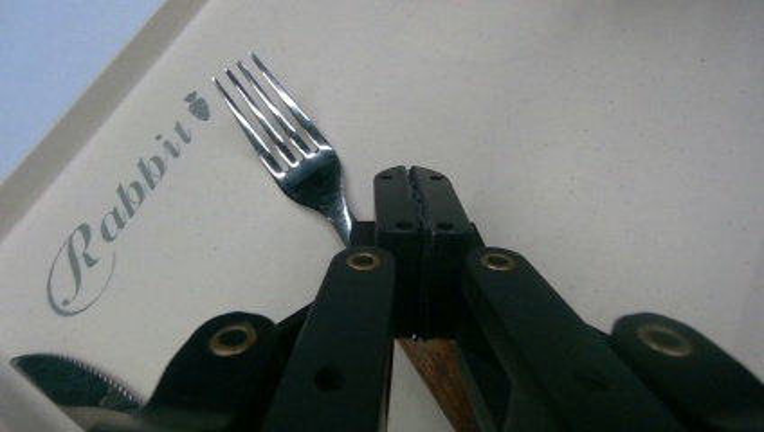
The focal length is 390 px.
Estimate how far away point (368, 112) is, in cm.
15.1
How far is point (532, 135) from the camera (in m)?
0.13
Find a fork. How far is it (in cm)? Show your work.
Pixel: (309, 179)
Opposite edges: (269, 168), (320, 134)
Span in pixels = √((320 - 269)² + (168 - 134)²) = 61 px
Actual span ≈ 2.3 cm
Distance = focal length × actual span / span in pixels = 390 × 2.3 / 61 = 14.7 cm
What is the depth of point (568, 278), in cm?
11.4
